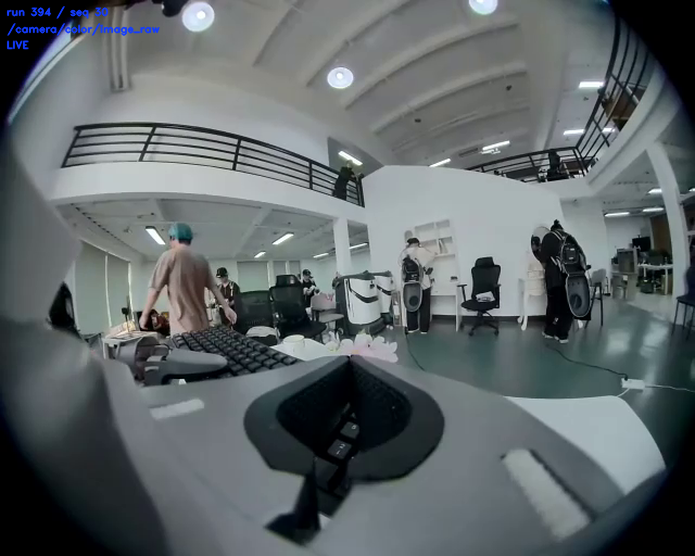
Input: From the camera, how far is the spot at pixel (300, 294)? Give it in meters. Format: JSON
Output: {"value_m": 2.12}
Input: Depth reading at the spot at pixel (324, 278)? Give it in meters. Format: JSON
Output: {"value_m": 5.76}
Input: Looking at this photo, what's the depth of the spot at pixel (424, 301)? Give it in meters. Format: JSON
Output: {"value_m": 2.21}
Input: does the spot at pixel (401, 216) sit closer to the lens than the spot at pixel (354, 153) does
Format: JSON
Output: {"value": true}
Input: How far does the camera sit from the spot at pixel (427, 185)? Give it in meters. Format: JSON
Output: {"value_m": 2.56}
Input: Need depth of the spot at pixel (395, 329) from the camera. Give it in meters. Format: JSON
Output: {"value_m": 2.53}
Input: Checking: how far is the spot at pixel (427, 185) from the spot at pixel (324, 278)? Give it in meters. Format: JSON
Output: {"value_m": 4.31}
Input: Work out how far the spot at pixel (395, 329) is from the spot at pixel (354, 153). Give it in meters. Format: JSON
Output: {"value_m": 4.57}
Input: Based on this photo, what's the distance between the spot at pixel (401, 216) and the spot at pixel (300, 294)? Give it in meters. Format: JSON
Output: {"value_m": 2.30}
